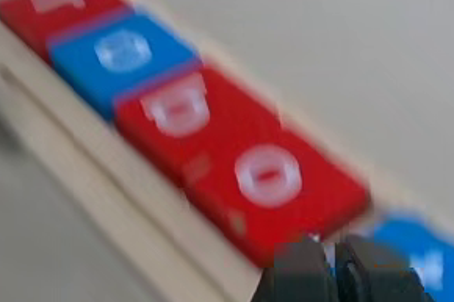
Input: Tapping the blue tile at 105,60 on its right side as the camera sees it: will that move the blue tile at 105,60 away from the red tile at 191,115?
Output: yes
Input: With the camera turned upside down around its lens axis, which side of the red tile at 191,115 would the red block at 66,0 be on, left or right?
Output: right
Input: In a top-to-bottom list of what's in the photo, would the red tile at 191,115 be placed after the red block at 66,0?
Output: yes
